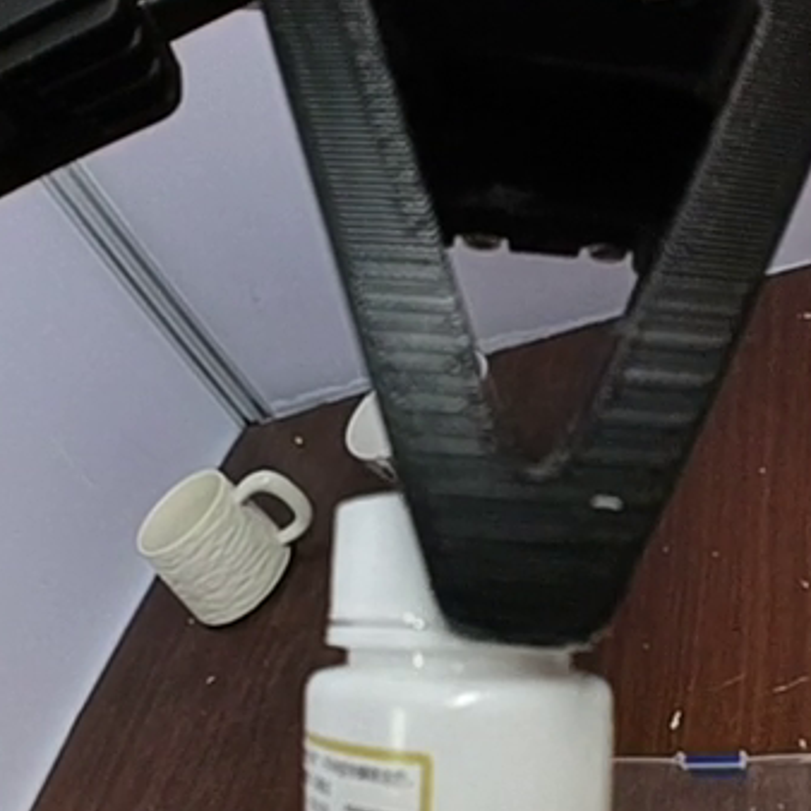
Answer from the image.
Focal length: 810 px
Dragging both straight at the camera, does the mug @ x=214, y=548 reach it after the white bottle @ x=459, y=757?
yes
For an arm entering from the left edge of the camera's view, which of the mug or the white bottle @ x=459, y=757 is first in line?
the mug
Would a block dropped immediately to the image-right of the white bottle @ x=459, y=757 crowd the space between the white bottle @ x=459, y=757 and the mug?
no
Would the mug need a longer hook than the white bottle @ x=459, y=757 to pull it in to the camera?
yes
